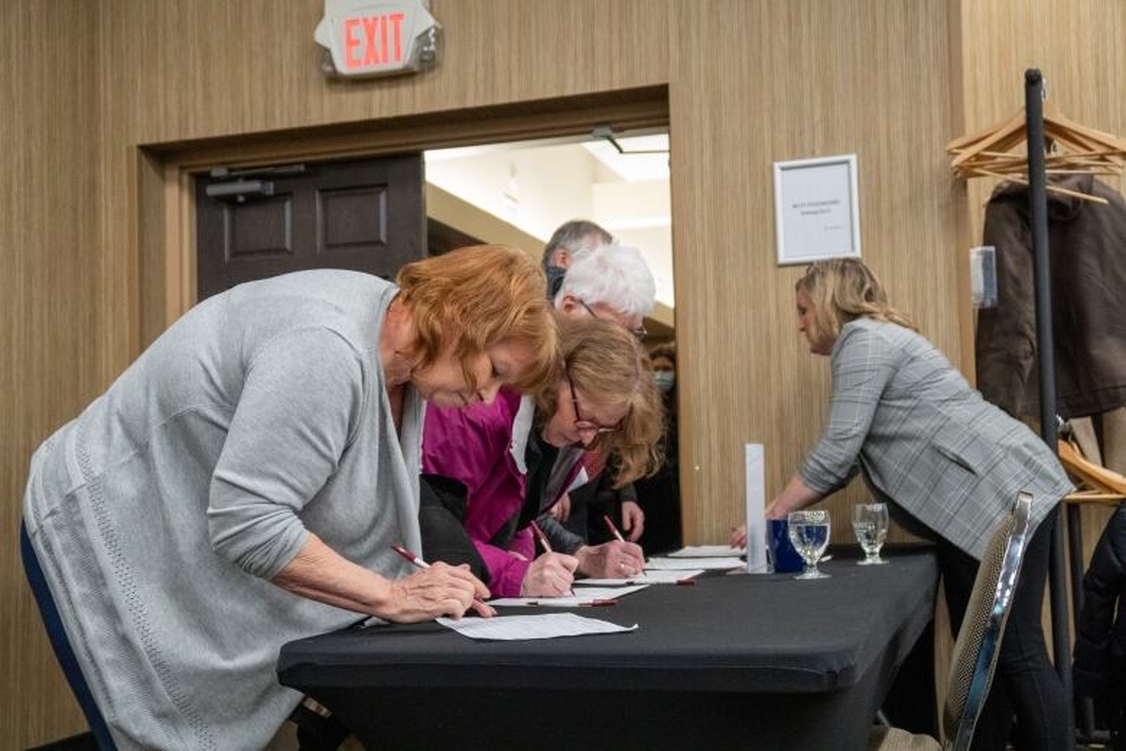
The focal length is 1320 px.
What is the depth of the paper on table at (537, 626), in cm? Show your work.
Edge pixels: (460, 635), (636, 625)
True size ≈ 20.6 cm
Size in the image = sqrt((636 - 460)^2 + (635 - 625)^2) = 176 px
Depth = focal length * true size / size in the image = 1320 * 20.6 / 176 = 154.5 cm
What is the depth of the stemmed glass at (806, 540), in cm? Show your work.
Edge pixels: (808, 510), (810, 579)
True size ≈ 12.3 cm
Size in the image = sqrt((810 - 808)^2 + (579 - 510)^2) = 69 px
Depth = focal length * true size / size in the image = 1320 * 12.3 / 69 = 235.3 cm
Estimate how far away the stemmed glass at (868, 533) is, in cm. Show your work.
Edge pixels: (871, 502), (871, 564)
True size ≈ 12.5 cm
Size in the image = 564 - 502 = 62 px
Depth = focal length * true size / size in the image = 1320 * 12.5 / 62 = 266.1 cm
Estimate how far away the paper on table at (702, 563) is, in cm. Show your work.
Edge pixels: (647, 564), (745, 563)
True size ≈ 21.0 cm
Size in the image = sqrt((745 - 647)^2 + (564 - 563)^2) = 98 px
Depth = focal length * true size / size in the image = 1320 * 21.0 / 98 = 282.9 cm
